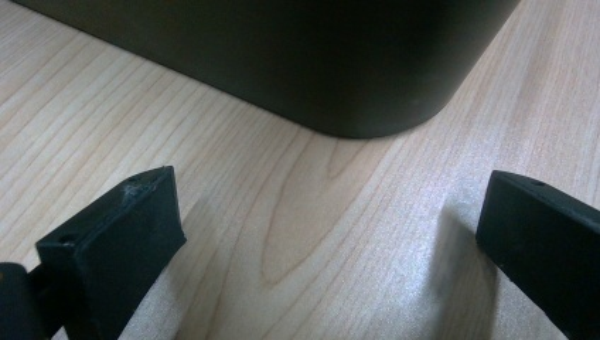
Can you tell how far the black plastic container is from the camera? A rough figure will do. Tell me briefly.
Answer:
Roughly 77 millimetres from the viewpoint.
